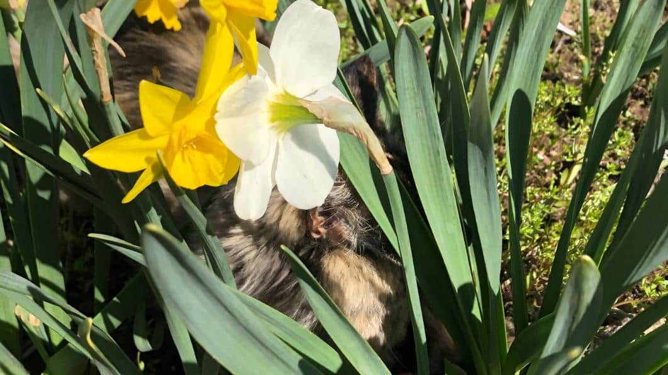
What is the Euclidean distance between the daffodil stem at (x=412, y=308) and the white petal at (x=305, y=48) (m)? Round it. -> around 0.16 meters
Tell me the distance from the camera to the spot at (x=298, y=74). I need it in m. Round it. -> around 0.40 meters
Is it the daffodil stem at (x=412, y=308) or the white petal at (x=305, y=48) that's farther from the camera? -> the daffodil stem
Can you estimate how far the spot at (x=261, y=233) is from the spot at (x=297, y=247) (m)? Round it. -> around 0.02 meters
